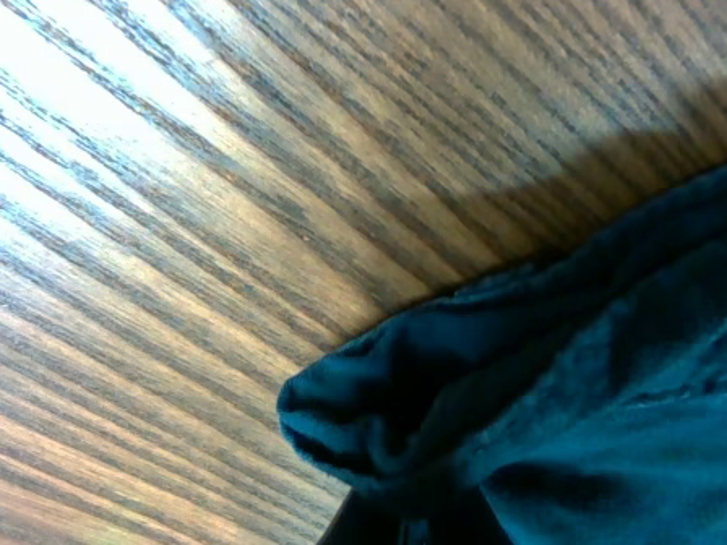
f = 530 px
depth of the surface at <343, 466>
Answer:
7.8 centimeters
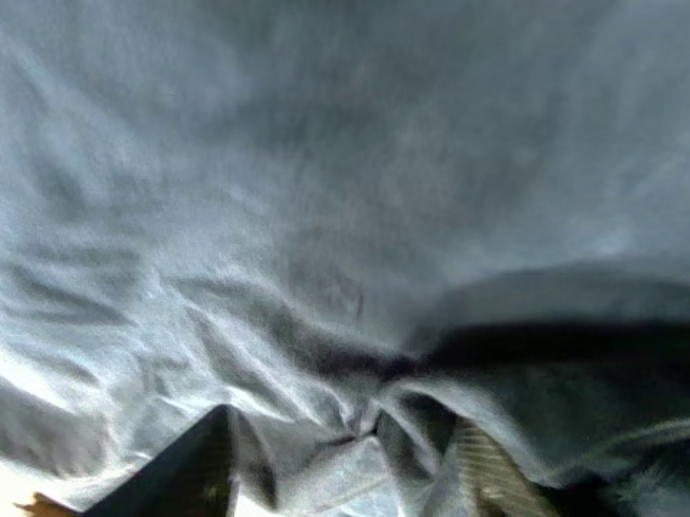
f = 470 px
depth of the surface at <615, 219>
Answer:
7.2 centimeters
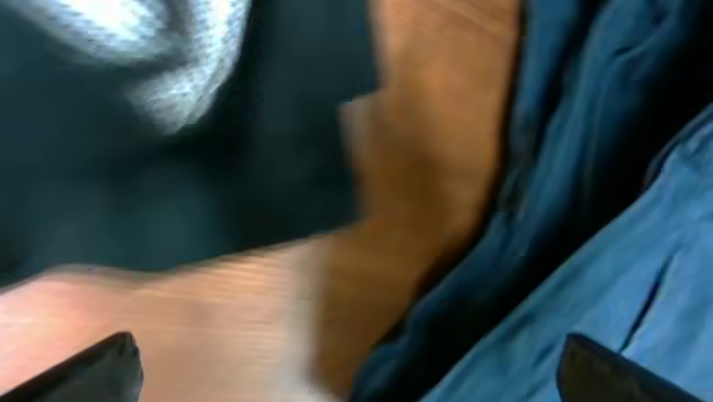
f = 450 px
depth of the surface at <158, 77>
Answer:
11.4 centimeters
